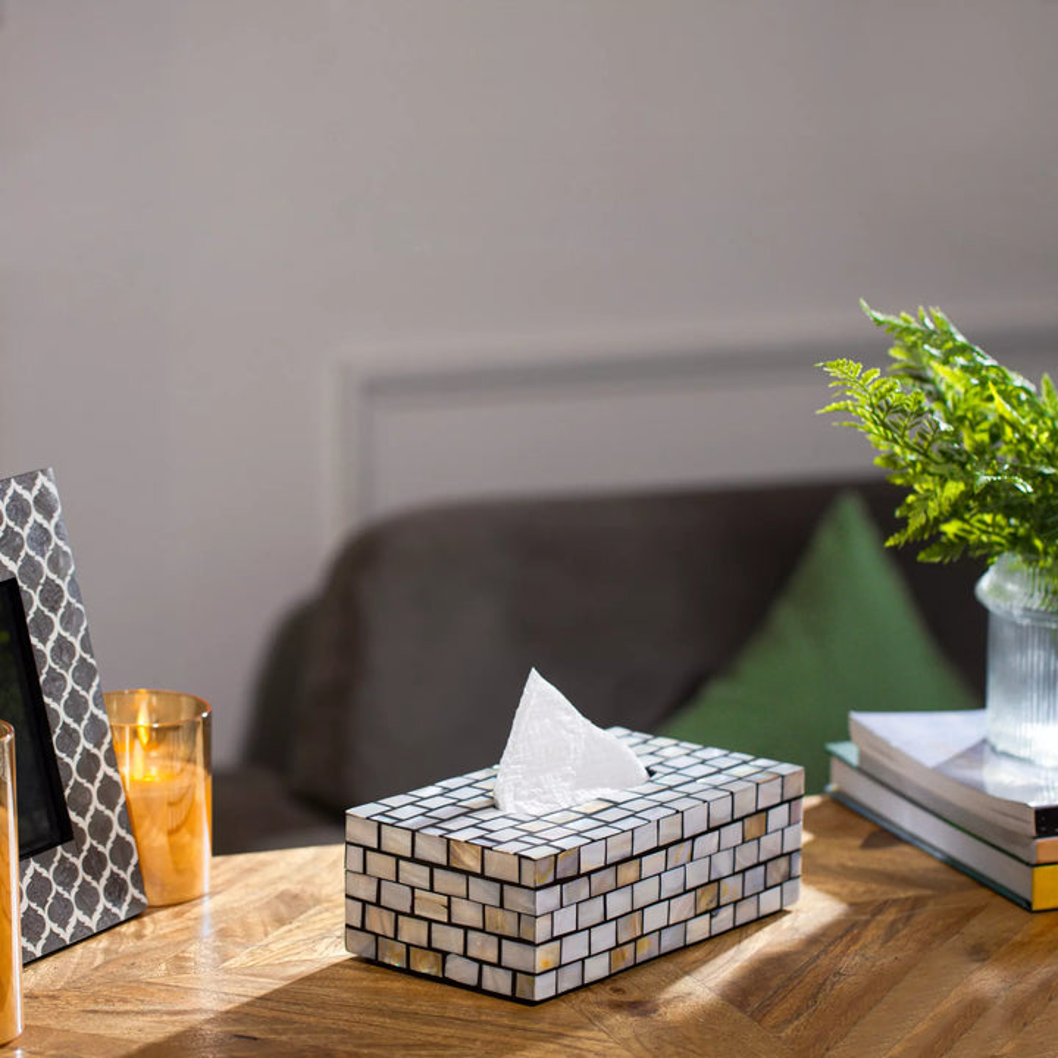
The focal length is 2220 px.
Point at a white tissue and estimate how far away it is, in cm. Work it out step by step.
Location: (559, 756)
Endpoints: (507, 739), (644, 782)
Size in pixels = √((644 - 507)² + (782 - 739)²) = 144 px
True size ≈ 8.2 cm
Distance = focal length × true size / size in pixels = 2220 × 8.2 / 144 = 126.4 cm
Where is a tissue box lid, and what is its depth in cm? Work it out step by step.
Location: (579, 829)
Endpoints: (350, 842), (800, 781)
Size in pixels = √((800 - 350)² + (842 - 781)²) = 454 px
True size ≈ 25.3 cm
Distance = focal length × true size / size in pixels = 2220 × 25.3 / 454 = 123.7 cm
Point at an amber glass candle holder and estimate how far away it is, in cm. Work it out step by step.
Location: (166, 788)
Endpoints: (153, 691), (181, 902)
Size in pixels = √((181 - 153)² + (902 - 691)²) = 213 px
True size ≈ 12.8 cm
Distance = focal length × true size / size in pixels = 2220 × 12.8 / 213 = 133.4 cm
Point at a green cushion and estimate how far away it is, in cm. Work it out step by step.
Location: (826, 654)
Endpoints: (732, 748), (900, 575)
Size in pixels = √((900 - 732)² + (748 - 575)²) = 241 px
True size ≈ 22.2 cm
Distance = focal length × true size / size in pixels = 2220 × 22.2 / 241 = 204.5 cm
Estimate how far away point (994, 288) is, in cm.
247.3
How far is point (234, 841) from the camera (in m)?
2.092
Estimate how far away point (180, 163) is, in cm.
209.4
